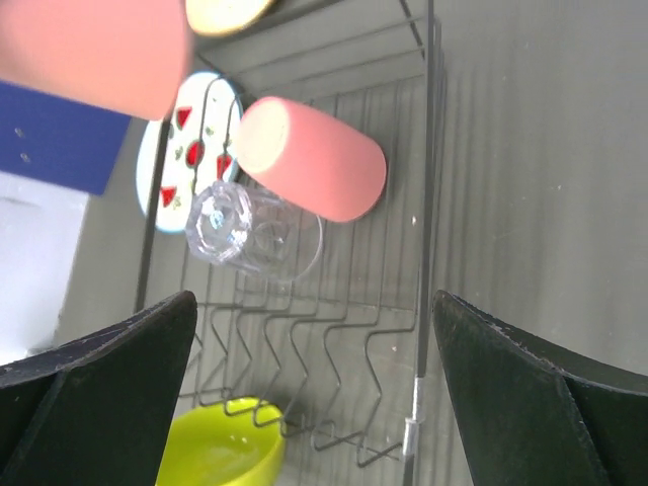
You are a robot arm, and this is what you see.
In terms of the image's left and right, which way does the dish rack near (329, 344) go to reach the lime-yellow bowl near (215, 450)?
Left.
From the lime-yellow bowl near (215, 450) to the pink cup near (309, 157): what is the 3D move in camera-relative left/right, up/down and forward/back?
8.6 cm right, 23.9 cm up, 7.8 cm back.
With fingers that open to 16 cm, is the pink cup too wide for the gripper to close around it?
No.
